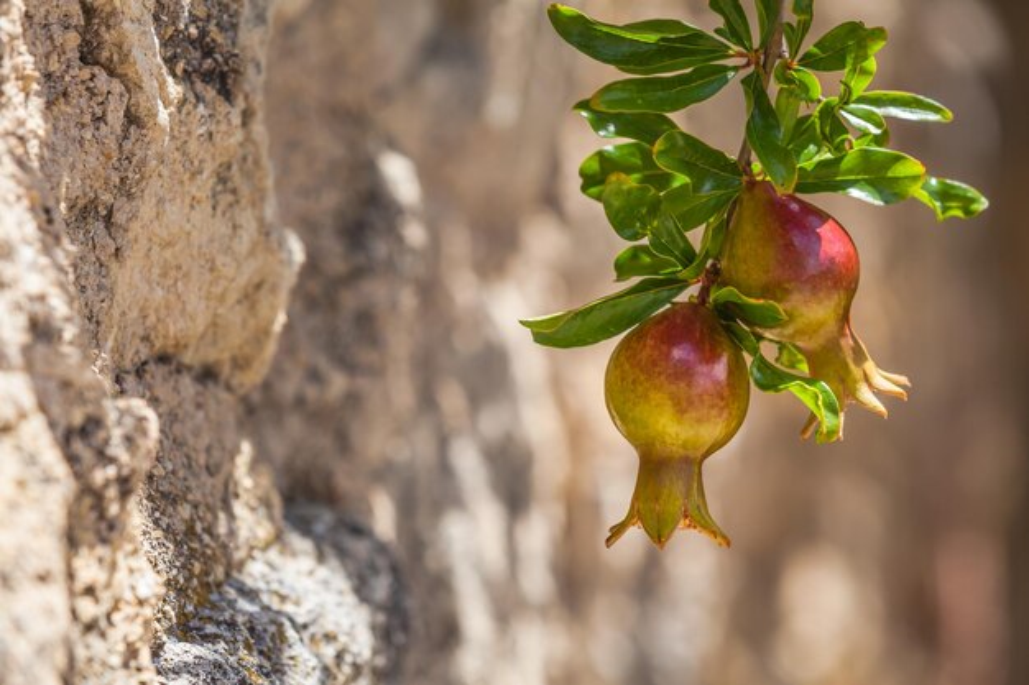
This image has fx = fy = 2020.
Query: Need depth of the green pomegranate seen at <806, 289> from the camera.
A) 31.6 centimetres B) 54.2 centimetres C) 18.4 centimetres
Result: B)
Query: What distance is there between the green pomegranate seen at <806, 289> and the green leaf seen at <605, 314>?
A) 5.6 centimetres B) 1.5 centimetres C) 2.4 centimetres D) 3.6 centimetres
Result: A)
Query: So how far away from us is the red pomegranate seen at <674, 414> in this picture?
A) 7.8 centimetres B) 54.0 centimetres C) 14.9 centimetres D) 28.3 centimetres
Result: B)
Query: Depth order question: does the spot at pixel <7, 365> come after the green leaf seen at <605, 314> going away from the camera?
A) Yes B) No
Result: B)
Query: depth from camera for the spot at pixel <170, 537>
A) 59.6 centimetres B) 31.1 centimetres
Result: A)
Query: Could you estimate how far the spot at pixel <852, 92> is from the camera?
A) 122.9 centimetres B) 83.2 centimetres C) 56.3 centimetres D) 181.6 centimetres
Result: C)
